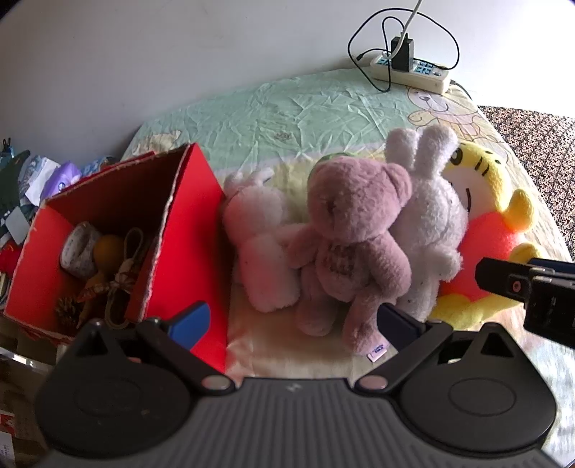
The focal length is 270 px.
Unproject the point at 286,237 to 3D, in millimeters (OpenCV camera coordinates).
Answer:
(-9, -2, 234)

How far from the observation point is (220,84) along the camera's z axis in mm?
522

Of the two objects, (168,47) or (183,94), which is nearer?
(168,47)

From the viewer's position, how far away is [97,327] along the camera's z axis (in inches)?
2.88

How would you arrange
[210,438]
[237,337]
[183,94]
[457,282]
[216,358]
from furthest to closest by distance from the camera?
[183,94]
[237,337]
[216,358]
[457,282]
[210,438]

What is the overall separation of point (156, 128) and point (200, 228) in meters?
0.46

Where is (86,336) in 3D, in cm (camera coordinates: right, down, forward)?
(-7.3, 3.4, 6.7)

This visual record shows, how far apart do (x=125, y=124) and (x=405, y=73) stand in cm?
68.4

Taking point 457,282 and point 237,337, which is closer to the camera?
point 457,282

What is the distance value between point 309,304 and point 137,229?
227 millimetres

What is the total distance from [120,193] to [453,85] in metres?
0.61

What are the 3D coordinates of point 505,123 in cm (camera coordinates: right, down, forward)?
(57.2, -31.6, 51.2)

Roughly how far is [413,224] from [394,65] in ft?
1.34

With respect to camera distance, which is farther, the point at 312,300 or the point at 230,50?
the point at 230,50

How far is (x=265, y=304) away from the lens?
239 millimetres

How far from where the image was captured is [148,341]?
7.3 centimetres

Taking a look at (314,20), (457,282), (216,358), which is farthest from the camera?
(314,20)

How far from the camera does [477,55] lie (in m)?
0.43

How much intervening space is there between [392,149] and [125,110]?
0.67 meters

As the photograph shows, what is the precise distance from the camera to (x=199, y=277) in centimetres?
21.5

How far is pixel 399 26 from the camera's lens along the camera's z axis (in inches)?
16.17

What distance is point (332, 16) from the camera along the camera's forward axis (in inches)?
15.83

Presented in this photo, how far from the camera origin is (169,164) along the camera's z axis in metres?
0.24
